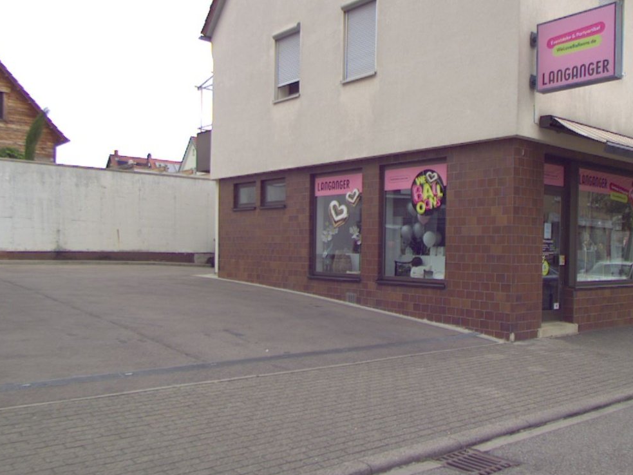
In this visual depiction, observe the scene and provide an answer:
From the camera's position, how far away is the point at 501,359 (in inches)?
326

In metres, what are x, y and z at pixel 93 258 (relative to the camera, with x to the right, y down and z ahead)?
(-7.37, 0.68, 21.40)

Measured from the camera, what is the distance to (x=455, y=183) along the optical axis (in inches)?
428

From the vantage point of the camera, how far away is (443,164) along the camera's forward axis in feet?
36.8

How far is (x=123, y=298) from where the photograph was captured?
469 inches

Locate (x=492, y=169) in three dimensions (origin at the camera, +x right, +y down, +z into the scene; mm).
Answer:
(2848, -1059, 10262)

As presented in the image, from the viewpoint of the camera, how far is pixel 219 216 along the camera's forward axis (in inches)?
672

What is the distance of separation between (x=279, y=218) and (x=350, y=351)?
6.96 meters

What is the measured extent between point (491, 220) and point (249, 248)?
7.22m

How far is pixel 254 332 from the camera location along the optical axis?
9196mm

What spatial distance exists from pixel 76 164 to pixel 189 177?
404 cm

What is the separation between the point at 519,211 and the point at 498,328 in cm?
181

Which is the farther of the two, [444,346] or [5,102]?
[5,102]

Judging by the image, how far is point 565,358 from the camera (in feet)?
28.0

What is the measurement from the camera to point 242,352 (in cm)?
787

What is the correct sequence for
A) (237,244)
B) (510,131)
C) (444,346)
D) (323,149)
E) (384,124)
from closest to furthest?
(444,346) → (510,131) → (384,124) → (323,149) → (237,244)

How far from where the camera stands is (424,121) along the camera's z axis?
11232mm

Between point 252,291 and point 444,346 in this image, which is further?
point 252,291

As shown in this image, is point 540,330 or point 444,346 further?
point 540,330

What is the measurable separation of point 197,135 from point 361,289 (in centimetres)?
830

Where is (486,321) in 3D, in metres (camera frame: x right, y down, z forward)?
(2.77, 1.32, 10.28)

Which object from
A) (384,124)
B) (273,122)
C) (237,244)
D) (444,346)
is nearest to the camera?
(444,346)

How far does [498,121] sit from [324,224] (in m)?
7.50
